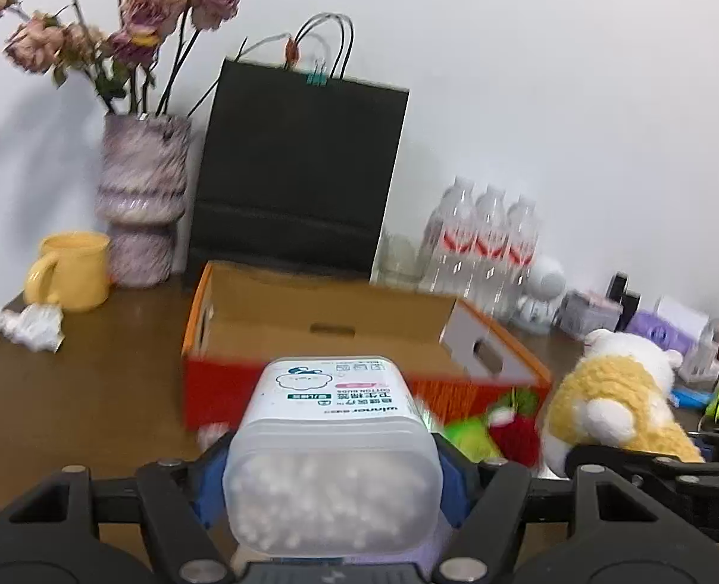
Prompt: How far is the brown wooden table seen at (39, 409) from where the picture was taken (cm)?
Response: 28.9 cm

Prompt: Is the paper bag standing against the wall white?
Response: No, the paper bag is black.

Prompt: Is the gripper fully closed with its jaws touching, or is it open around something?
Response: Open, around a plastic container.

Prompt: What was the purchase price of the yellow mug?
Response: Cannot be determined from the photo.

